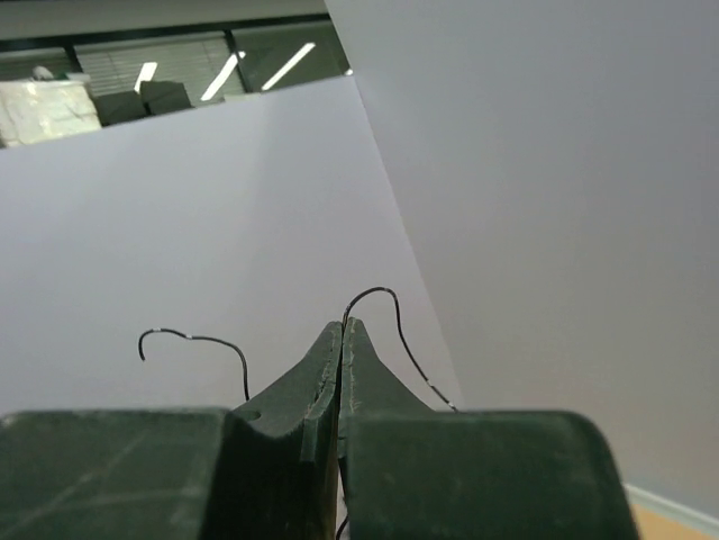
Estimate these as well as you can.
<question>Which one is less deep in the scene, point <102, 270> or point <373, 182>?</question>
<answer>Point <102, 270>.</answer>
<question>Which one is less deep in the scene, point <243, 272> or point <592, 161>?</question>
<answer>Point <592, 161>.</answer>
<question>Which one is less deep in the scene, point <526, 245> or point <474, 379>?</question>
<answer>Point <526, 245>.</answer>
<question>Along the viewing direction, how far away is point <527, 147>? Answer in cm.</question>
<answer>Approx. 70.8 cm.</answer>
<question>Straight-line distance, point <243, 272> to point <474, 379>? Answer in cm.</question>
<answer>Approx. 59.8 cm.</answer>
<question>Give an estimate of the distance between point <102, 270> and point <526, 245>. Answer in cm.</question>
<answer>Approx. 72.0 cm.</answer>
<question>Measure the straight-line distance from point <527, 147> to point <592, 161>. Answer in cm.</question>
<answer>Approx. 10.8 cm.</answer>
